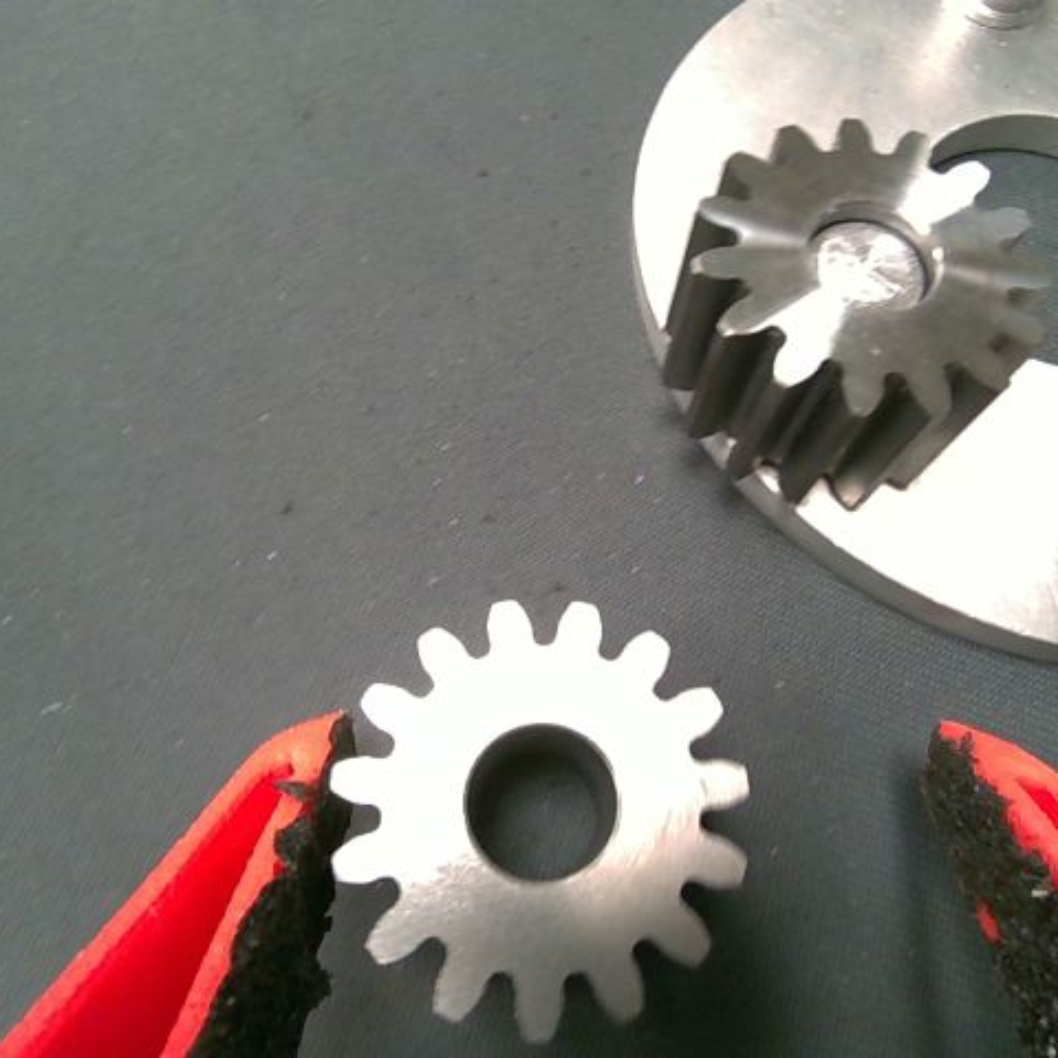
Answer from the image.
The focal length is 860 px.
The smaller gear near (849, 318) width?
Roughly 4.8 cm.
I want to know how far the smaller gear near (849, 318) is from the camera.
Roughly 9.7 cm.
